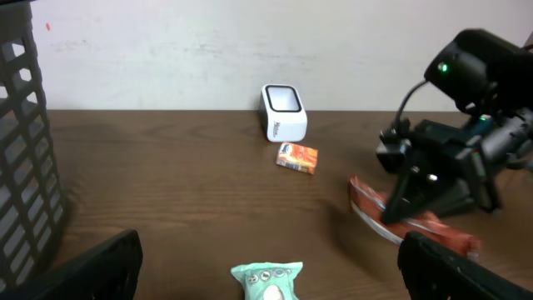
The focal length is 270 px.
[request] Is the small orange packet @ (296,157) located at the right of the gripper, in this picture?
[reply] Yep
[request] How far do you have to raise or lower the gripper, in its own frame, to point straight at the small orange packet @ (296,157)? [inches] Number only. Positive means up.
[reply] -6.8
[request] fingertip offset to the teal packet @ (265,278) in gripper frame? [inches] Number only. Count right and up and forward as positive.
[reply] [-0.1, -7.6, +5.6]
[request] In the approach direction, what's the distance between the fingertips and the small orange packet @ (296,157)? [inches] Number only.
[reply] 15.7
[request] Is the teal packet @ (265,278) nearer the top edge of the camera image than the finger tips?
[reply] Nope
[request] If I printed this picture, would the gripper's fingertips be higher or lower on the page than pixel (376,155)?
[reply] Lower
